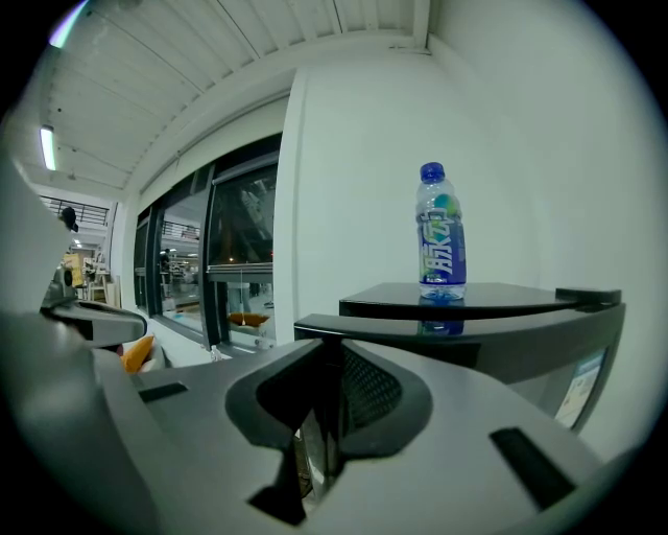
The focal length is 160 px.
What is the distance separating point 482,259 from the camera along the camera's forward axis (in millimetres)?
441

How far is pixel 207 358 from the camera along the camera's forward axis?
36.70 inches

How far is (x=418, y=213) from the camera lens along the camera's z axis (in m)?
0.223

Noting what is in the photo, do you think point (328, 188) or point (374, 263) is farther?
point (328, 188)

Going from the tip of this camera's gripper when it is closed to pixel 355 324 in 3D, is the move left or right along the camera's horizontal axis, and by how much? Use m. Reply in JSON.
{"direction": "right", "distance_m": 0.023}

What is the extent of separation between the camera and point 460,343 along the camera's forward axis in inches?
3.63

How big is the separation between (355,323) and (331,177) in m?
0.625

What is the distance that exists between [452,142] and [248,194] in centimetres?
130.7

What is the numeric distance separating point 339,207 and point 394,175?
24.5 centimetres

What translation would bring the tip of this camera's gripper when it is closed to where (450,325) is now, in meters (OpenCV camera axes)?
(0.106, 0.001, 0.007)

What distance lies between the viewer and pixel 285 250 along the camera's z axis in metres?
0.623

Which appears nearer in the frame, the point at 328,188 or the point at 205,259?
the point at 328,188

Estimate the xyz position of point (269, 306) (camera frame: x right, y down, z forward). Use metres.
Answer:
(-0.504, 0.331, 1.131)

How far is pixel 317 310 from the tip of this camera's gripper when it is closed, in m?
0.509

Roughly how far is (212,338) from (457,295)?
5.425 feet

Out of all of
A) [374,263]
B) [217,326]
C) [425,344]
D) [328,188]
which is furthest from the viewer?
[217,326]

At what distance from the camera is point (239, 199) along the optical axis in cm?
109.6

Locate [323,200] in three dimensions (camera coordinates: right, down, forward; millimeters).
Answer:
(-51, -254, 605)

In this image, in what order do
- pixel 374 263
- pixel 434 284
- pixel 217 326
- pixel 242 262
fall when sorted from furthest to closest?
pixel 217 326 → pixel 242 262 → pixel 374 263 → pixel 434 284

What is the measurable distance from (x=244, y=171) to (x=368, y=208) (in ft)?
3.614

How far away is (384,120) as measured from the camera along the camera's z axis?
0.549m

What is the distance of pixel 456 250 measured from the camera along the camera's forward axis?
0.598 feet

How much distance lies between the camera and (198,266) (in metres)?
1.093

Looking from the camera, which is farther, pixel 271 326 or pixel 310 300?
pixel 271 326

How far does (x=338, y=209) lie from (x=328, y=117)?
20.69 inches

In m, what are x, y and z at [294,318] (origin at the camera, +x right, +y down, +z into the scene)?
(-0.165, 0.222, 0.608)

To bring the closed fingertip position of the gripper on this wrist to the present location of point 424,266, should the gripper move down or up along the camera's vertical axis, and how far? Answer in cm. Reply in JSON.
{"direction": "up", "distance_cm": 4.8}
